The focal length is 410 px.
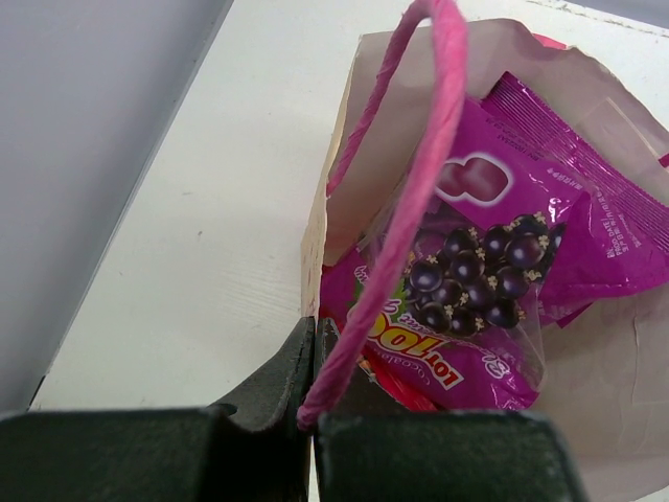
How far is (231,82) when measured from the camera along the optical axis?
1.567 feet

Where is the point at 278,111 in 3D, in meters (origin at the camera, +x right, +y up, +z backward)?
(-0.073, 0.165, -0.470)

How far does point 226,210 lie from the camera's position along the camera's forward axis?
1.409 ft

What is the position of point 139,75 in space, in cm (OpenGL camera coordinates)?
(-21.9, 19.3, -43.7)

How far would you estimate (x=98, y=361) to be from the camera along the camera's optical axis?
37.8cm

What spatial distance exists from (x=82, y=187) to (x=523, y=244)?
0.407 m

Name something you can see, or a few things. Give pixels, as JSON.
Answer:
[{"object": "twisted pink string handle", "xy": [423, 178]}]

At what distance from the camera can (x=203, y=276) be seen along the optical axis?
1.336 feet

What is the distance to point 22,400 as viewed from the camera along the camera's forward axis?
0.370 meters

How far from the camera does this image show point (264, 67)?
487 millimetres

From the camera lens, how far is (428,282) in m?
0.187

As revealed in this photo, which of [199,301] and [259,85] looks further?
[259,85]

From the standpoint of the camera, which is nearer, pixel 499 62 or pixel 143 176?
pixel 499 62

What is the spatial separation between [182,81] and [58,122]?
16.5 centimetres

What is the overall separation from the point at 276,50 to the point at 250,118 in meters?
0.102

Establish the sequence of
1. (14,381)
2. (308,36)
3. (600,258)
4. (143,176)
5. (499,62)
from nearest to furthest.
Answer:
(600,258) < (499,62) < (14,381) < (143,176) < (308,36)

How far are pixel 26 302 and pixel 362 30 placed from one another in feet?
1.561

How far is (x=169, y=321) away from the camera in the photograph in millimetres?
393
